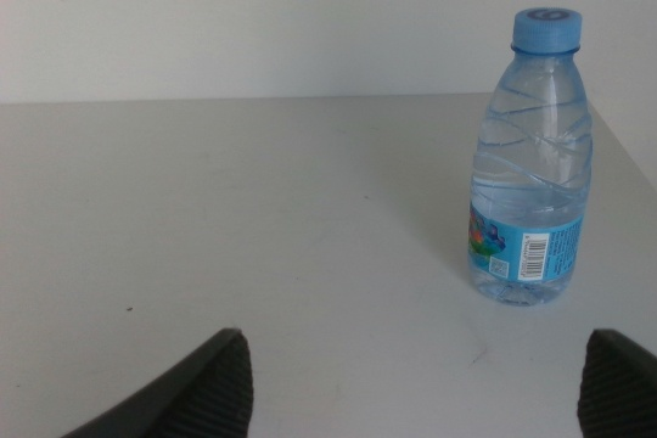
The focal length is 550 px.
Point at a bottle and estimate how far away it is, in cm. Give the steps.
Location: (533, 152)
Opposite edges: (477, 150), (590, 162)
Span in the image = sqrt((590 - 477)^2 + (162 - 150)^2) = 114 px
Actual span ≈ 6.1 cm
Distance from the camera = focal length * actual span / span in the image = 550 * 6.1 / 114 = 29.4 cm
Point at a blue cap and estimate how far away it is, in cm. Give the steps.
Location: (548, 26)
Opposite edges: (514, 31), (580, 31)
Span in the image = 580 - 514 = 66 px
Actual span ≈ 3.1 cm
Distance from the camera = focal length * actual span / span in the image = 550 * 3.1 / 66 = 25.8 cm
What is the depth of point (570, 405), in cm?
28.6
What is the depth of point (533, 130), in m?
0.28
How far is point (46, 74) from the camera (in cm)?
60.7
